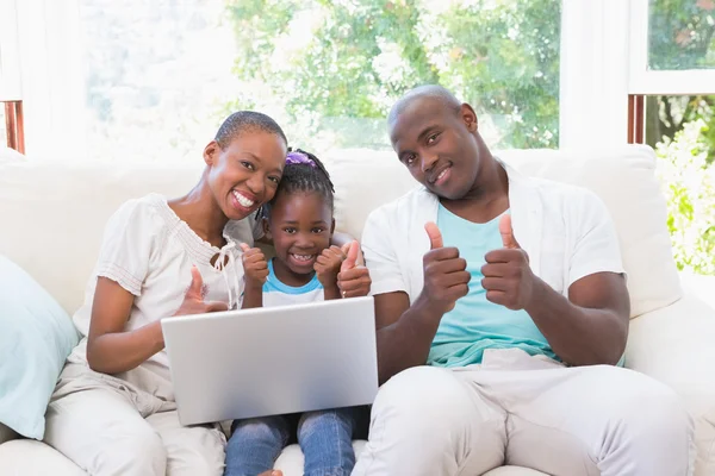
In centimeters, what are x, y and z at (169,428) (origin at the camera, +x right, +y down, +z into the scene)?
(-34, 35, 169)

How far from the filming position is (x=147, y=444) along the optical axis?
1.53m

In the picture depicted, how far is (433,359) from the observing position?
1.81 m

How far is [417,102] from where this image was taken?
1893 mm

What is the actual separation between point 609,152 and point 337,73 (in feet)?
3.26

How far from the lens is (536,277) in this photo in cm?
163

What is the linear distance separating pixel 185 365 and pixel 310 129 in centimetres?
142

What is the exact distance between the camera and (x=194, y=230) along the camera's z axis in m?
1.87

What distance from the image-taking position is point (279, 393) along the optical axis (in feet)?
5.26

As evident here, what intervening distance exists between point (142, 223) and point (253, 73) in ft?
3.58

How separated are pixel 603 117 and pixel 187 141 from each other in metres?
1.26

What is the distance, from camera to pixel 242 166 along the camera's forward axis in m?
1.84

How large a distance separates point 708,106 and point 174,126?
1607 mm

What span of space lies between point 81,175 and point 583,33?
5.04 feet

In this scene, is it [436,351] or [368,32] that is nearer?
[436,351]

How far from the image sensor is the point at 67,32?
2.78m

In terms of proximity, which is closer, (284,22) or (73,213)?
(73,213)

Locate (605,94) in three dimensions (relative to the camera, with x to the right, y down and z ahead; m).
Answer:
(0.74, -0.43, 2.77)

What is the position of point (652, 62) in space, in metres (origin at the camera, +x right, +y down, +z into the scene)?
(0.87, -0.52, 2.72)

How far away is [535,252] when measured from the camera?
183cm
